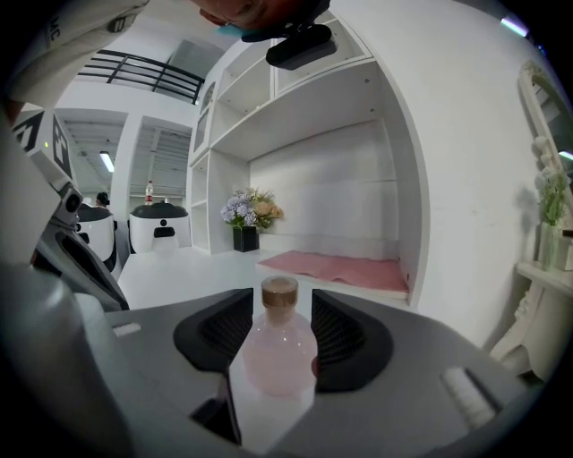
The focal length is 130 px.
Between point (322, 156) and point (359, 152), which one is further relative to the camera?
point (322, 156)

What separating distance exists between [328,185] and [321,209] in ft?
0.309

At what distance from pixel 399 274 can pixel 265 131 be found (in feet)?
2.048

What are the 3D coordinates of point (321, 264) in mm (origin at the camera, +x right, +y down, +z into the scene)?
(105, 110, 375)

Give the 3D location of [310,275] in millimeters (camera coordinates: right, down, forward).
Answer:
(59, 119, 307)

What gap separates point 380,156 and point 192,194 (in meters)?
0.934

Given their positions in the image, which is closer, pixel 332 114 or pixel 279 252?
pixel 332 114

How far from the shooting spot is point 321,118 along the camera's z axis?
38.5 centimetres

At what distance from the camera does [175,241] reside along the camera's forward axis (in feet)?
3.009

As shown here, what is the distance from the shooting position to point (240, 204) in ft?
1.700

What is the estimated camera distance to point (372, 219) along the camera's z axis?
40.0cm

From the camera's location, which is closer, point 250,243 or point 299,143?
point 299,143

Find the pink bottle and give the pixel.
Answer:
(278, 353)

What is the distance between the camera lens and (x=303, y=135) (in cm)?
49.4

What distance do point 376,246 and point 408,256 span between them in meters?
0.159

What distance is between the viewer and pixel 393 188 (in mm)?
356

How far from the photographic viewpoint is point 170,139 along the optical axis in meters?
1.707

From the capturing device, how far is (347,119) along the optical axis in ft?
1.224
